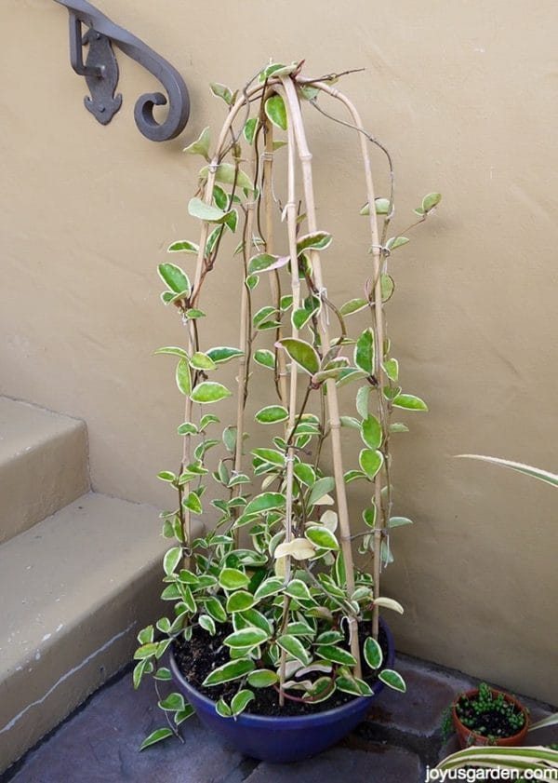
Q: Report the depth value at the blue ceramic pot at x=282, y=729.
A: Around 181.1 centimeters.
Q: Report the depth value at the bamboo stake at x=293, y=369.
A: Around 170.2 centimeters.
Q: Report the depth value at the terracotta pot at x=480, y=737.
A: Around 183.2 centimeters.
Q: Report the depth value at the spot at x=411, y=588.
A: Around 211.1 centimeters.
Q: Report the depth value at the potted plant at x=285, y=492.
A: Around 188.7 centimeters.
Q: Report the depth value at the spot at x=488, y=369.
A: Around 192.5 centimeters.
